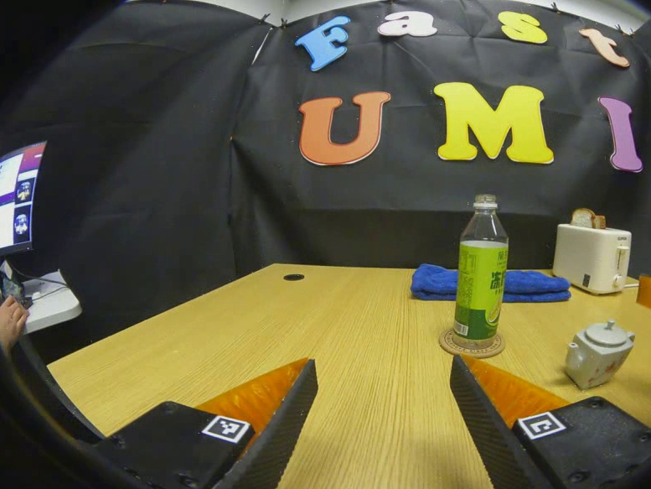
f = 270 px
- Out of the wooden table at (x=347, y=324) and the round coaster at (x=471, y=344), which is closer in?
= round coaster
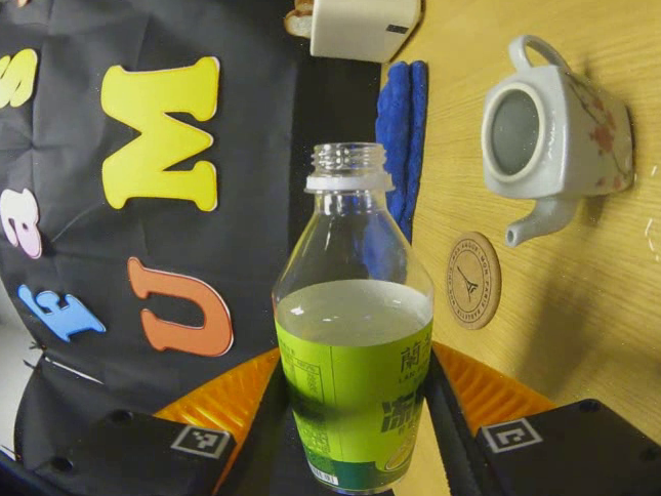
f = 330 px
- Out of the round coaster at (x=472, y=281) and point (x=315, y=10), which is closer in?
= round coaster at (x=472, y=281)
